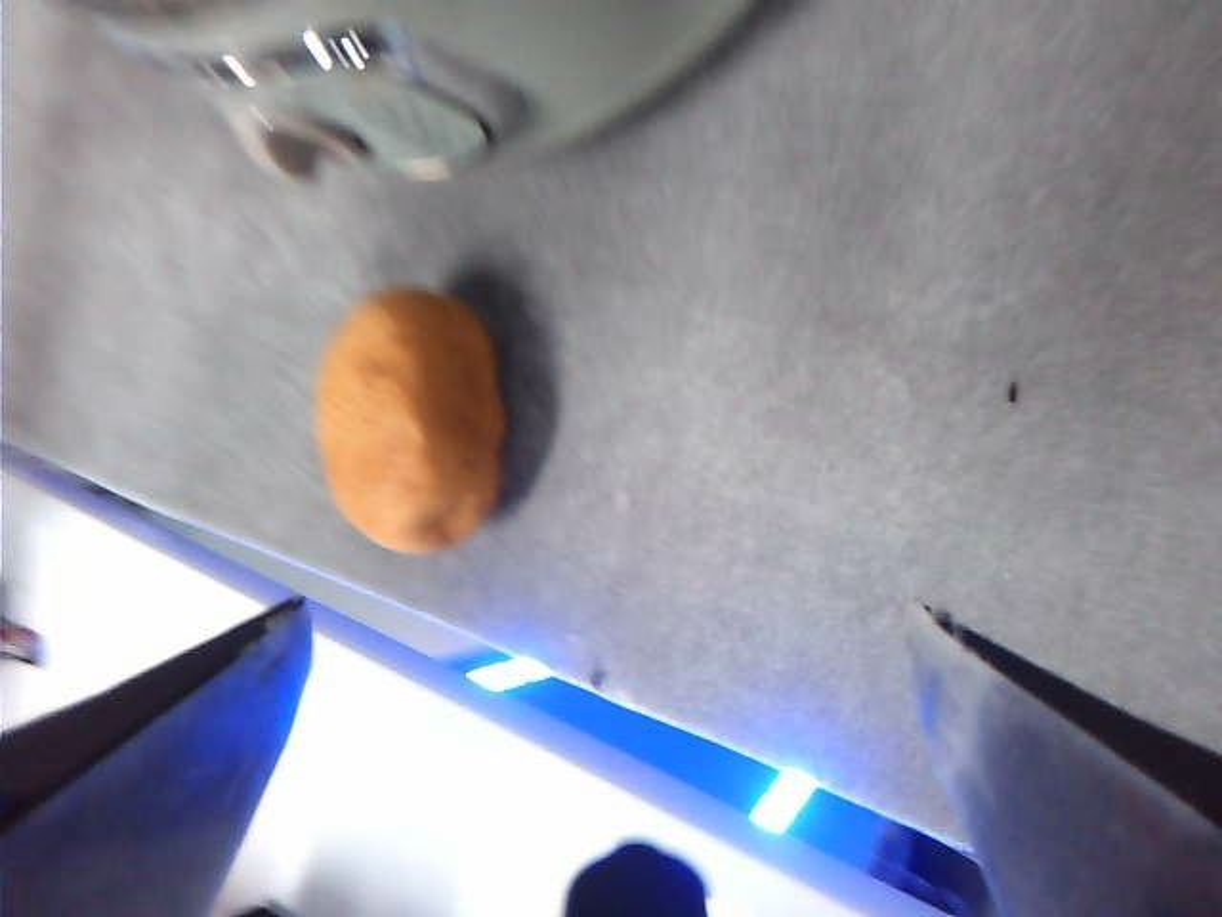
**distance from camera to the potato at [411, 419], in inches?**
Around 11.1 in

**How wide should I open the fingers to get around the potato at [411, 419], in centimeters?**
Around 6.7 cm

